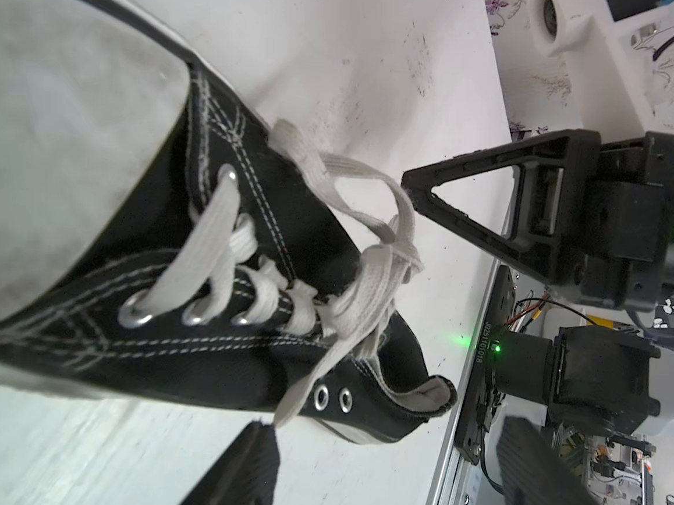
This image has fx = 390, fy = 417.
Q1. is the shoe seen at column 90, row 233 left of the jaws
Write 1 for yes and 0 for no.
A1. 1

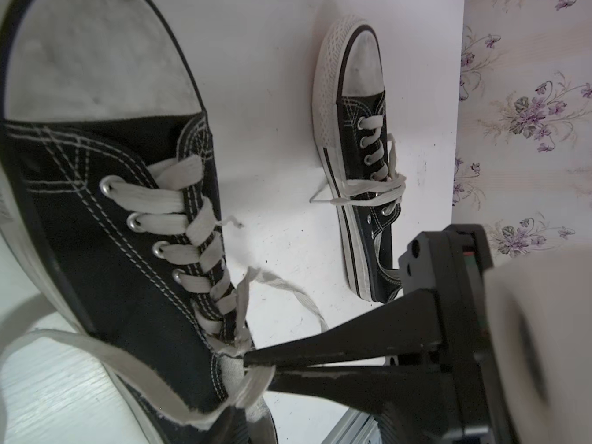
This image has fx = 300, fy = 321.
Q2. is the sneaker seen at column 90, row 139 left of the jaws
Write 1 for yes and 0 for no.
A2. 1

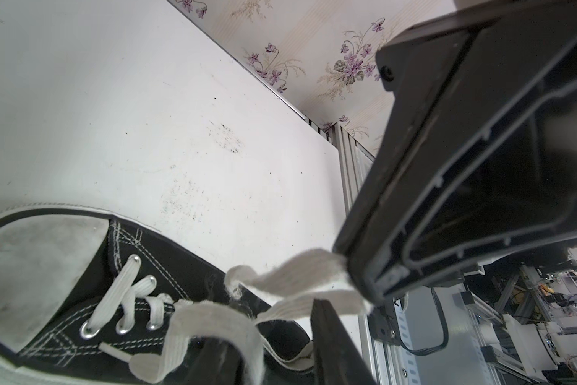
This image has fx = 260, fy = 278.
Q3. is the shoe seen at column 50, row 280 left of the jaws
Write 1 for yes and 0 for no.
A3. 1

